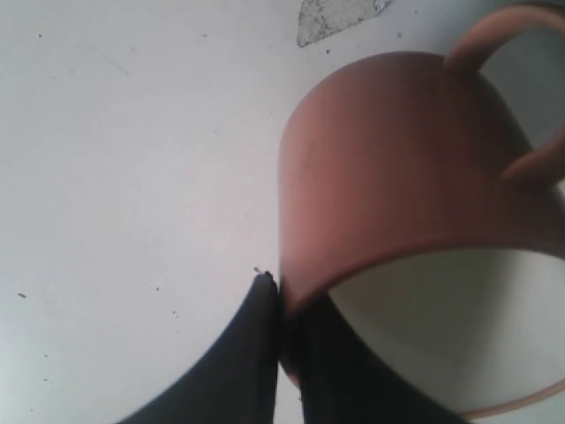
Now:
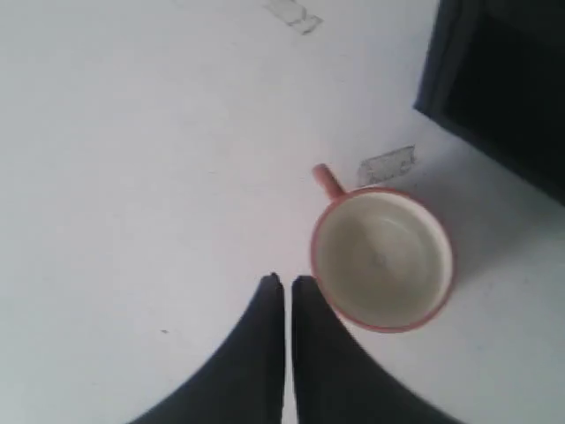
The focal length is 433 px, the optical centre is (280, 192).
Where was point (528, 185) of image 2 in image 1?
out of view
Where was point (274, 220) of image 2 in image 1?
[170, 118]
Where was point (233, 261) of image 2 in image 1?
[117, 189]
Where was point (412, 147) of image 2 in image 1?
out of view
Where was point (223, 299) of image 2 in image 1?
[113, 246]
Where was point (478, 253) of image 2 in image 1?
hidden
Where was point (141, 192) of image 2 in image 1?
out of view
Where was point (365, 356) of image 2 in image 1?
on the gripper
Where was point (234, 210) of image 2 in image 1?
[102, 106]
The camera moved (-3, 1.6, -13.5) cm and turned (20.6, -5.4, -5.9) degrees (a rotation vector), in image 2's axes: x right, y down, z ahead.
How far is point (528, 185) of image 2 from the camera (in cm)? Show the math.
Match in image 1: out of view, so can't triangulate
Depth ≈ 32.4 cm
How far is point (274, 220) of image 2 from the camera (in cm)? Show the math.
Match in image 1: (170, 118)
Lens distortion: small
Without the rotation = (170, 118) rotated by (-20.6, 5.4, 5.9) degrees = (213, 266)
Disparity in x = 213 - 274 = -61 px
Pixels from centre = 213 - 280 = -67 px
Depth = (focal length × move right - pixels from centre × move ahead) / disparity = (433 × (-3) - (-67) × (-13.5)) / (-61) = (-1299 - 904.5) / (-61) = -2203.5 / (-61) = 36.1 cm
